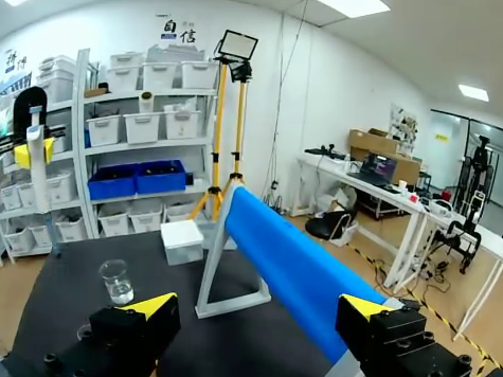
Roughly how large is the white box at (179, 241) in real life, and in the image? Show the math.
True span ≈ 10.4 cm
Edges: (164, 245), (203, 237)
Span in the image = √((203 - 164)² + (245 - 237)²) = 40 px
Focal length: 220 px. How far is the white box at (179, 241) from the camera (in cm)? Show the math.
Depth = focal length × true span / span in the image = 220 × 10.4 / 40 = 57.2 cm
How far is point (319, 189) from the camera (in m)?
3.034
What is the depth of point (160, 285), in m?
0.482
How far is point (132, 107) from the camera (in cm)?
164.9
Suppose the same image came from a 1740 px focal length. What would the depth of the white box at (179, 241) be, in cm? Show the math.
Depth = focal length × true span / span in the image = 1740 × 10.4 / 40 = 452.4 cm
